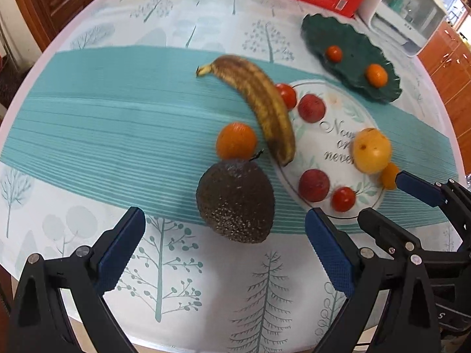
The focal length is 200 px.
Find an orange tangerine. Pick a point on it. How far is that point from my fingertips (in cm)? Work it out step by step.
Where the fingertips would meet: at (222, 206), depth ~ 13.1 cm
Orange tangerine: at (236, 141), depth ~ 17.5 cm
Forward = object depth - fingertip depth = 17.5 - 13.1 = 4.4 cm
Right of the fingertips ~ 1.2 cm
Down from the fingertips ~ -4.6 cm
Straight-line distance = sqrt(forward**2 + right**2 + down**2) = sqrt(4.4**2 + 1.2**2 + (-4.6)**2) = 6.5 cm
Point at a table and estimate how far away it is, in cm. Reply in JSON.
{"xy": [60, 115], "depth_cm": 20.3}
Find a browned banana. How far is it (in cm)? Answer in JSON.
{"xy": [262, 102], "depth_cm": 19.0}
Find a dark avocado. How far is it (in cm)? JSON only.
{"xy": [235, 202], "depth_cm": 13.0}
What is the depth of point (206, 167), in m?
0.198
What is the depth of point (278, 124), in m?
0.185
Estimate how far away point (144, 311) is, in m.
0.136
